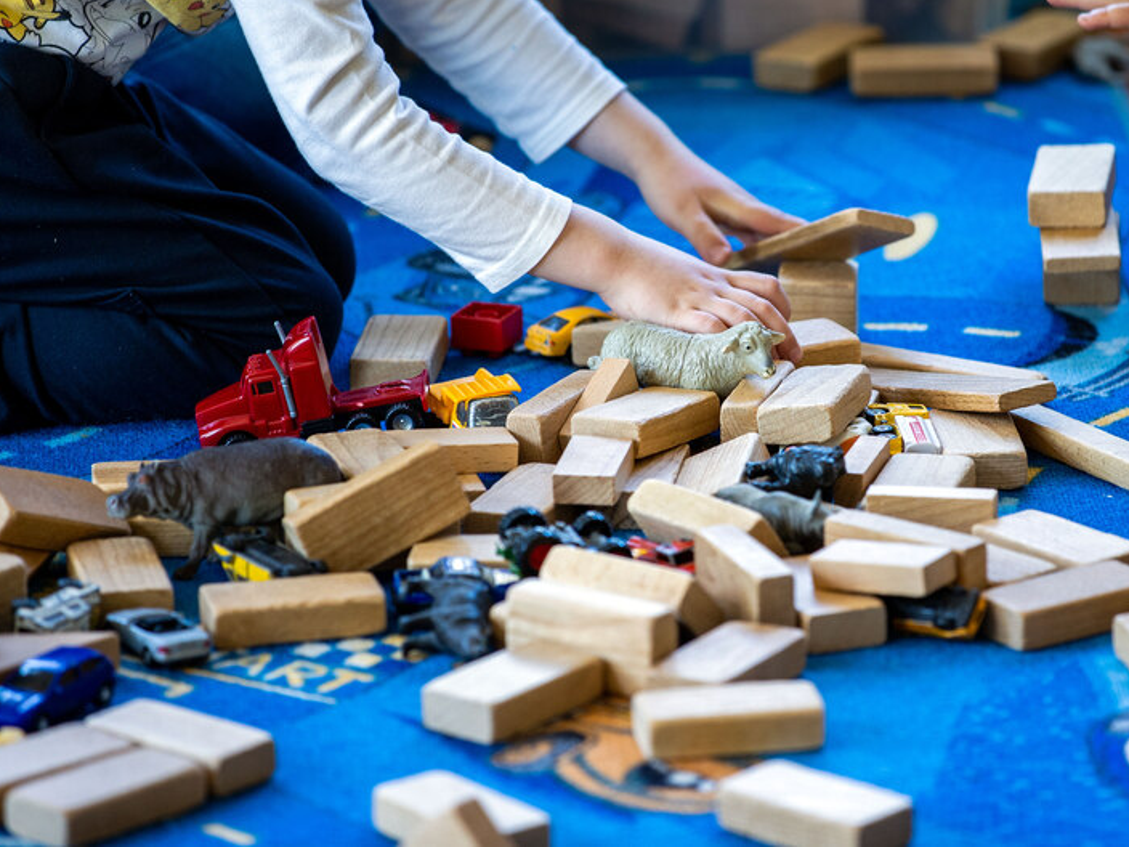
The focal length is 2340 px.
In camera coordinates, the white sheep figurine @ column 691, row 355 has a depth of one hundred thirty-one centimetres.
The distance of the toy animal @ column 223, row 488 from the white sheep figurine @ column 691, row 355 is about twenty-eight centimetres.
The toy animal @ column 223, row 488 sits one hundred seventeen centimetres from the camera.
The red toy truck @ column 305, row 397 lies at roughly one hundred thirty-one centimetres from the camera.
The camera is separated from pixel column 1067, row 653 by one hundred ten centimetres.
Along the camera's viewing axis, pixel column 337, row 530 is one hundred fifteen centimetres out.
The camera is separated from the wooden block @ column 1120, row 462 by one hundred twenty-five centimetres.
